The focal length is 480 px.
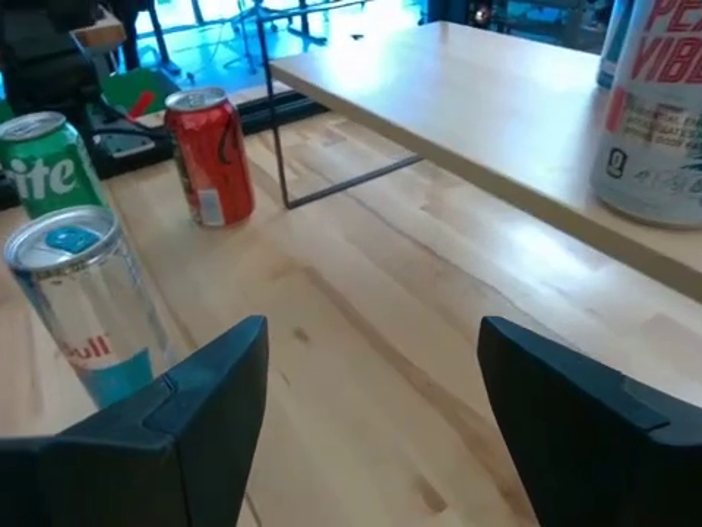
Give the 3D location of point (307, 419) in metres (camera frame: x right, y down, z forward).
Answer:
(-0.027, 0.097, 0.295)

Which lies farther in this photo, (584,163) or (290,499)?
(290,499)

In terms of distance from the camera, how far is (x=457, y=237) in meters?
0.44

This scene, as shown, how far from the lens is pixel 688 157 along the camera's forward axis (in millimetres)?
164

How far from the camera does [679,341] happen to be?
326mm

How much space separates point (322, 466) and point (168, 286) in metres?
0.22

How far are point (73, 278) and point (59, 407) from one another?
143 millimetres

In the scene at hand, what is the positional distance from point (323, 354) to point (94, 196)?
0.26 metres

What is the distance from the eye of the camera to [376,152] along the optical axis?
1.922ft

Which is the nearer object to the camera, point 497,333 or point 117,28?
point 497,333

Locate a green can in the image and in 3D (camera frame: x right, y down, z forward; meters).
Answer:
(47, 164), at (-0.247, -0.080, 0.379)

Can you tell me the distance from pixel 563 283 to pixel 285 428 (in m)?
0.24

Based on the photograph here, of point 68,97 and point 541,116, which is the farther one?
point 68,97

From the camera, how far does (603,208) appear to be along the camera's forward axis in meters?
0.20

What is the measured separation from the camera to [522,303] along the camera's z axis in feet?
1.20

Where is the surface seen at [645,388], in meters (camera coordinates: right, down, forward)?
(0.044, 0.019, 0.072)

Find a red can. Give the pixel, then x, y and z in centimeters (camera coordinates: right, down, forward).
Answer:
(208, 152), at (-12.5, -9.7, 41.5)

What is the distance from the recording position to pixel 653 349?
0.32 m

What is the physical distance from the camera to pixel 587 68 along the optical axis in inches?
13.21
